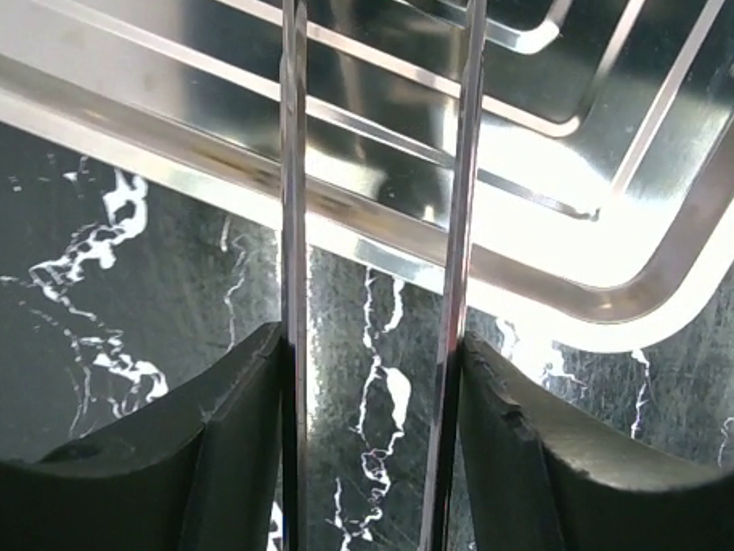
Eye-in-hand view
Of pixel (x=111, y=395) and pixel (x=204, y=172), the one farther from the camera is pixel (x=111, y=395).
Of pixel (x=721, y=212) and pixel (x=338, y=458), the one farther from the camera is pixel (x=338, y=458).
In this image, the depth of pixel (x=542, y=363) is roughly 9.3 inches.
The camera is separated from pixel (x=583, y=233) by 8.6 inches.
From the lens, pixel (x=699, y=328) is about 8.9 inches away.
